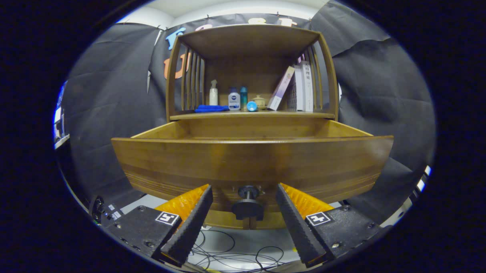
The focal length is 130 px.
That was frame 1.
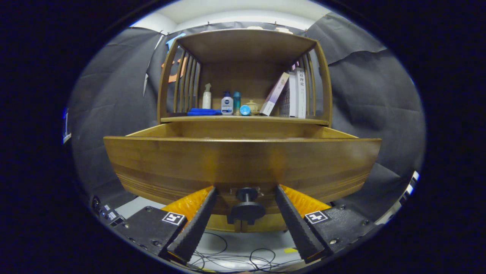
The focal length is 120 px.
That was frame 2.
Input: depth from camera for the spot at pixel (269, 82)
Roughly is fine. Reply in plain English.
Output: About 615 mm.
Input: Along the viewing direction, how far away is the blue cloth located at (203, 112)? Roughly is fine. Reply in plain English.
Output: About 505 mm from the camera.
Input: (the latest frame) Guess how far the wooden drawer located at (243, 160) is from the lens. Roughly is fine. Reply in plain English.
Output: 133 mm or so.
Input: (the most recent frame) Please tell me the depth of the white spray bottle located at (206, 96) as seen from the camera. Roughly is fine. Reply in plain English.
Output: The camera is 576 mm from the white spray bottle located at (206, 96).
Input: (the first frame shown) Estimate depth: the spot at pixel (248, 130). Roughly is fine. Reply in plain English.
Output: Roughly 427 mm.
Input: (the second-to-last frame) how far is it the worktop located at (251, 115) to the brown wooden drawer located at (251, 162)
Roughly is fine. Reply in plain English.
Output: About 227 mm.
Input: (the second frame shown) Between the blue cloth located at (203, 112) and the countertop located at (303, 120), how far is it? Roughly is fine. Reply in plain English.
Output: My estimate is 407 mm.
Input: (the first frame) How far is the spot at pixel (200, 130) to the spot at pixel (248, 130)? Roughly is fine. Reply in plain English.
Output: Approximately 173 mm.
